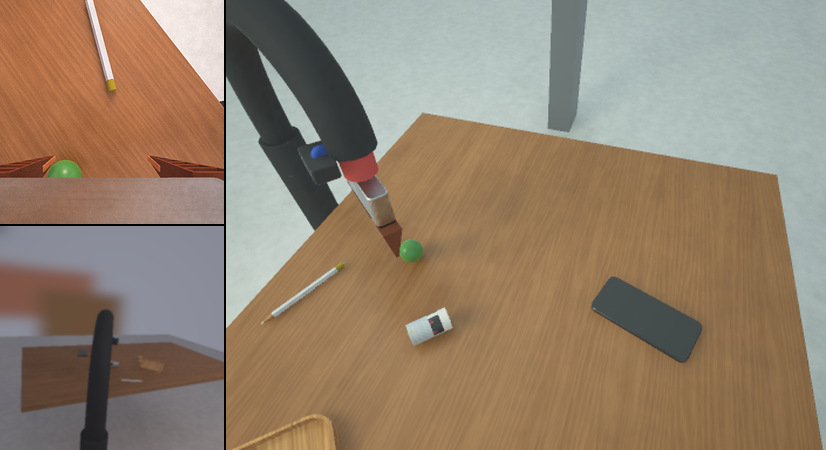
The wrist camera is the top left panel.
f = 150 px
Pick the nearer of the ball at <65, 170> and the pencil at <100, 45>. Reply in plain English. The closer one is the ball.
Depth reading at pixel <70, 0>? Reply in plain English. Its depth is about 20.9 centimetres.
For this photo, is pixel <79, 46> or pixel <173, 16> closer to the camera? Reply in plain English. I'd say pixel <79, 46>.
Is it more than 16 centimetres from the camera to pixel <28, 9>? Yes
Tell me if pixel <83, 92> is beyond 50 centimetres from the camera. No
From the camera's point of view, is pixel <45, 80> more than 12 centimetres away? Yes
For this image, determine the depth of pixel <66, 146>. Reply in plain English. Depth: 19.7 centimetres.
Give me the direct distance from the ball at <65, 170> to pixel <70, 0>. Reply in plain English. Estimated: 22.2 centimetres.
